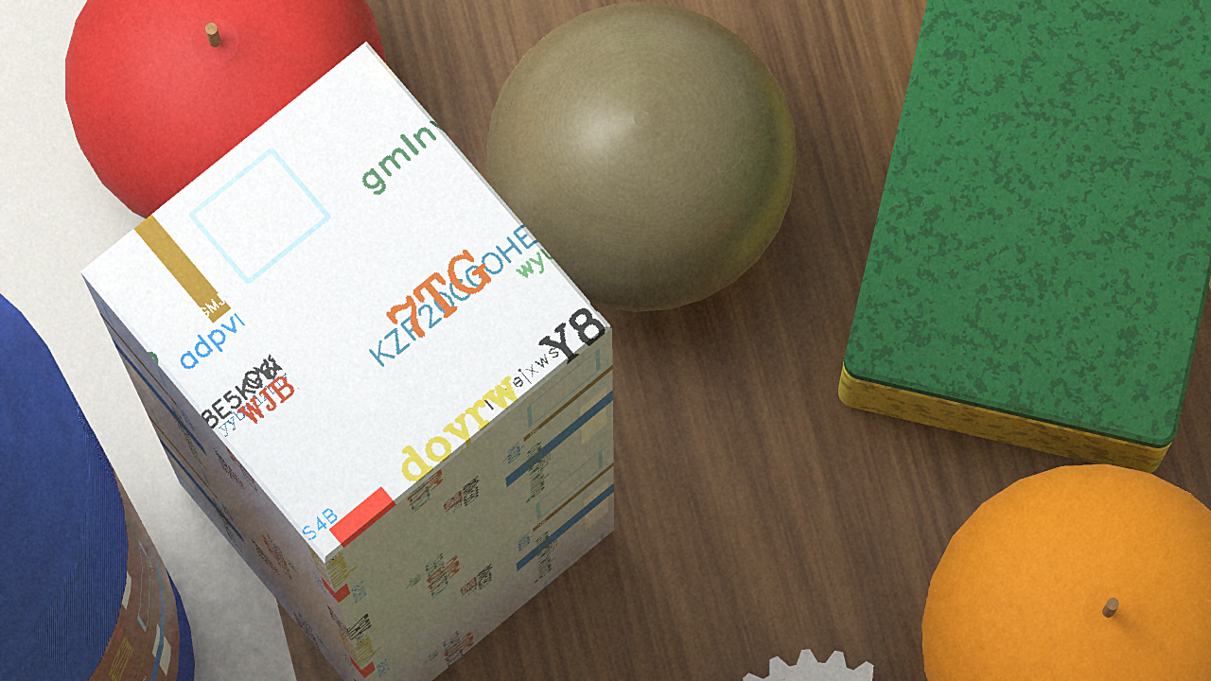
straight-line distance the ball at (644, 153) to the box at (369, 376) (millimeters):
173
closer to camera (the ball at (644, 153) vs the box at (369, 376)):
box
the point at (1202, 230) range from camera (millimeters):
1101
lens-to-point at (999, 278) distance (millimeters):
1099
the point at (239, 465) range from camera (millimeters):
921
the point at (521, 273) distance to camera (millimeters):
920
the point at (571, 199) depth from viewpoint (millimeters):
1081
